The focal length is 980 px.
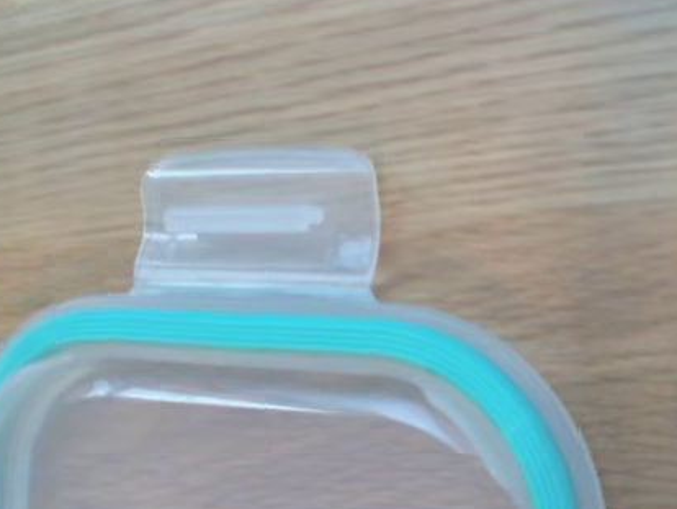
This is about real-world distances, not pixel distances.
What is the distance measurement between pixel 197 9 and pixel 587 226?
0.087 metres

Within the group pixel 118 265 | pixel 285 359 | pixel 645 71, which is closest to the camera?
pixel 645 71

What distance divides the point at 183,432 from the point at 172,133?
5.7cm

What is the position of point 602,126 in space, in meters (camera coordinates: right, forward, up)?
(0.042, 0.154, 0.020)

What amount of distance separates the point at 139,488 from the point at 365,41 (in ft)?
0.307

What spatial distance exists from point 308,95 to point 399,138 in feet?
0.066

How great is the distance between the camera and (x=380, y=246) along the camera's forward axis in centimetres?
17.0

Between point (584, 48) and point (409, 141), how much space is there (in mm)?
33

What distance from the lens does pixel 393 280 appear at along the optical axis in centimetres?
16.9

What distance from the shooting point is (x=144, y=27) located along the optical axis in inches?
7.68

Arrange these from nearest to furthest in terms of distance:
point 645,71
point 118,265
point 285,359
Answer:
point 645,71 → point 285,359 → point 118,265

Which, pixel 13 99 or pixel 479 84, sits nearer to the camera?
pixel 479 84

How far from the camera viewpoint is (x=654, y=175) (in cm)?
15.0

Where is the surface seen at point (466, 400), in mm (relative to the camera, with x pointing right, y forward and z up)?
(21, 159, -24)

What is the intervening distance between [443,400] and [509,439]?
0.013m

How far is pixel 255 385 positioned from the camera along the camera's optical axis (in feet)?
0.587

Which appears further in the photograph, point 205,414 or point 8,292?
point 8,292

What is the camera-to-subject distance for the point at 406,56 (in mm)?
170

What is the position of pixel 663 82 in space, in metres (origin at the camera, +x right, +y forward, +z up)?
(0.051, 0.150, 0.027)

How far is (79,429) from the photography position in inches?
7.68

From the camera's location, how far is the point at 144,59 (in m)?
0.195

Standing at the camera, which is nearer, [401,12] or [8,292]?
[401,12]

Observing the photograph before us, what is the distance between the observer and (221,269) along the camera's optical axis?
18.4 centimetres
